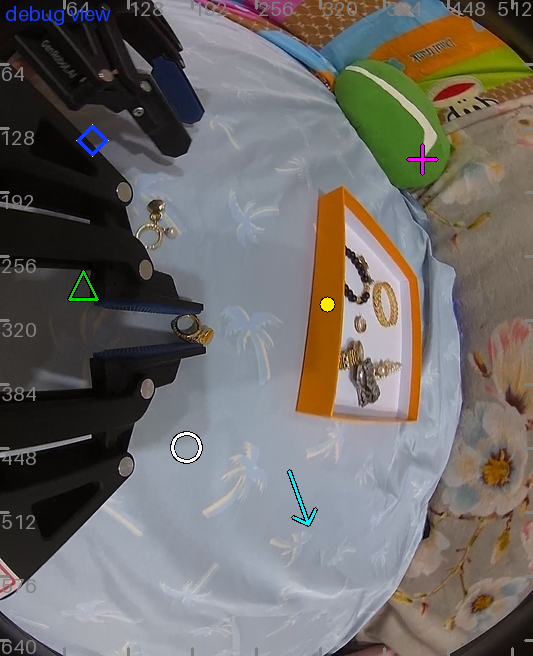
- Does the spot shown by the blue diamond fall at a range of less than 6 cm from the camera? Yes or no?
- No.
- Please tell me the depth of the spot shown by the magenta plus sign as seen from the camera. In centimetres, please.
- 38.2 cm.
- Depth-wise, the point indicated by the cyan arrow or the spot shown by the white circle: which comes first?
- The spot shown by the white circle.
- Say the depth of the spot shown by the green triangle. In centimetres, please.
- 9.7 cm.
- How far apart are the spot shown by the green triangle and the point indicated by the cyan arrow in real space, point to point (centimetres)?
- 23.6 cm.
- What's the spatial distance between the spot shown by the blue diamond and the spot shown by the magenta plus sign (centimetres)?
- 60.9 cm.
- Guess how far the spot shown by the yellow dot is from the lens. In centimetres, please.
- 18.2 cm.
